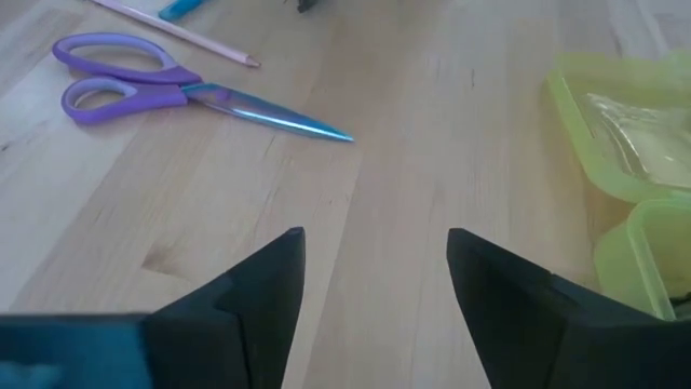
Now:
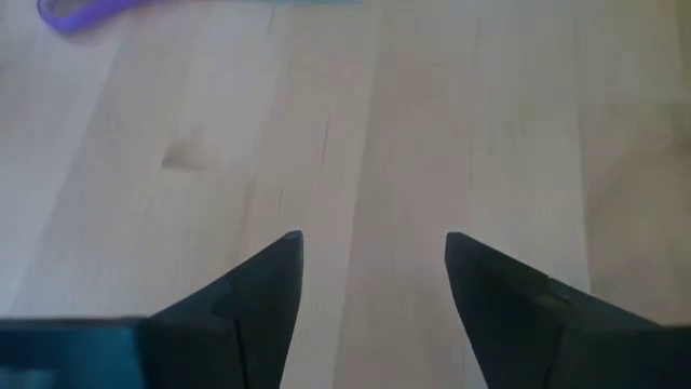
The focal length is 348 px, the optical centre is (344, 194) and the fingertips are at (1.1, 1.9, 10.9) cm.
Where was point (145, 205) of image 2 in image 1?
[115, 304]
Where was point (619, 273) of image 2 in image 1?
out of view
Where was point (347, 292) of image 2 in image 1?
out of view
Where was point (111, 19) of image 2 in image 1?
[128, 119]
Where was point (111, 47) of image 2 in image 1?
[121, 143]
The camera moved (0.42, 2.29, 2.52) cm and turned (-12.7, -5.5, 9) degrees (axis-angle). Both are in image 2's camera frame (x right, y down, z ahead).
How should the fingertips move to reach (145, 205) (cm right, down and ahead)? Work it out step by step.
In image 1: (115, 304)
Lens distortion: small
Without the rotation = (115, 304) rotated by (12.7, 5.5, -9) degrees = (182, 248)
Parallax in y = 248 - 205 = 43 px
Pixels from centre = 248 - 194 = 54 px
Depth = (focal length · move down - pixels from centre · move ahead) / parallax = (348 · 2.29 - 54 · 2.52) / 43 = (796.92 - 136.08) / 43 = 660.84 / 43 = 15.4 cm
Right of the camera = (x - centre x) · depth / focal length = (145 - 344) · 15.4 / 348 = -8.8 cm
Down from the camera = (y - centre y) · depth / focal length = (205 - 194) · 15.4 / 348 = 0.5 cm
Offset = (right, down, depth) - fingertips = (-8.8, 0.5, 15.4) - (1.1, 1.9, 10.9) = (-9.9, -1.4, 4.5) cm
Is that point where the fingertips would close? no
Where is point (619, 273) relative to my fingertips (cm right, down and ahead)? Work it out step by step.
In image 1: out of view, so can't triangulate
Depth ≈ 13.0 cm
Right of the camera = (x - centre x) · depth / focal length = (619 - 344) · 13.0 / 348 = 10.3 cm
Down from the camera = (y - centre y) · depth / focal length = (273 - 194) · 13.0 / 348 = 3.0 cm
Offset = (right, down, depth) - fingertips = (10.3, 3.0, 13.0) - (1.1, 1.9, 10.9) = (9.2, 1.1, 2.1) cm
Is that point where the fingertips would close? no
